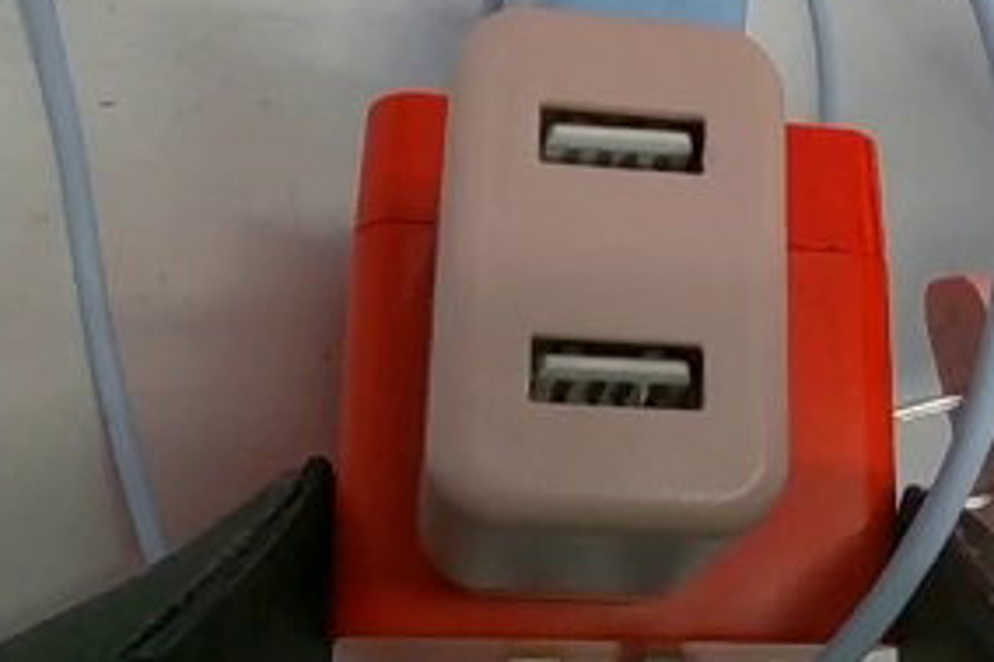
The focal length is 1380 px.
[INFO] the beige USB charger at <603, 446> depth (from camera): 0.101 m
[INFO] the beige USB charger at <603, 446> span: 0.048 m
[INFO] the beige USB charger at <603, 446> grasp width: 0.027 m
